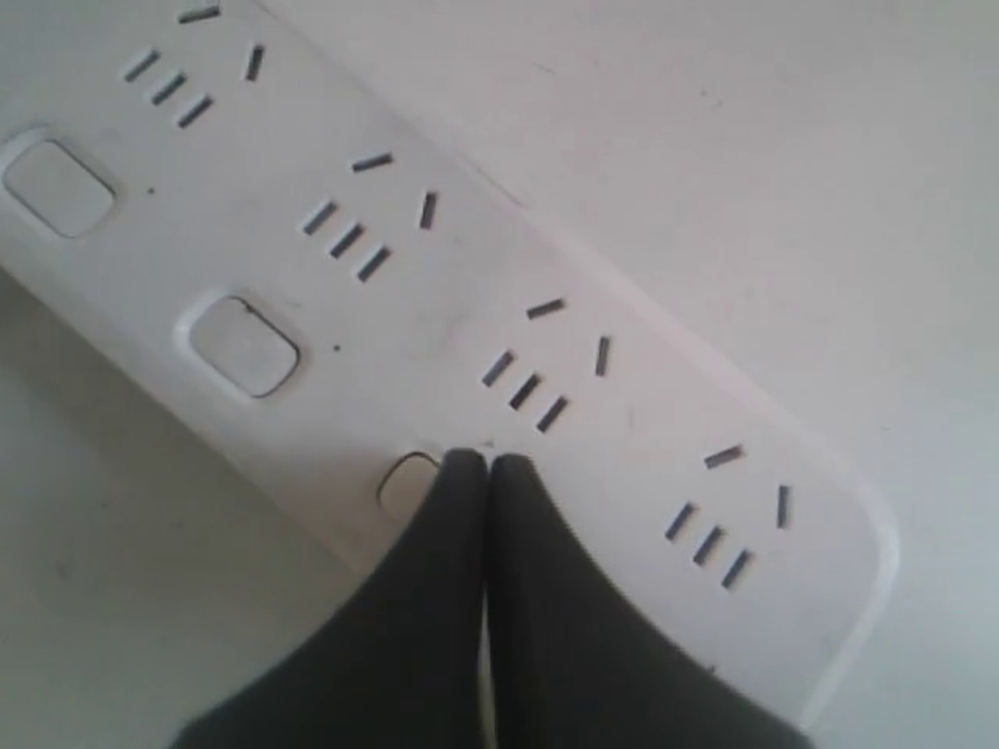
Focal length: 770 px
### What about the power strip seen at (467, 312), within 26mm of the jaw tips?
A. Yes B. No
B. No

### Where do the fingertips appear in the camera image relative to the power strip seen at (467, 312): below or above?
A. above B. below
B. below

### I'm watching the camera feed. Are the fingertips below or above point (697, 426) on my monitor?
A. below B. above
A. below

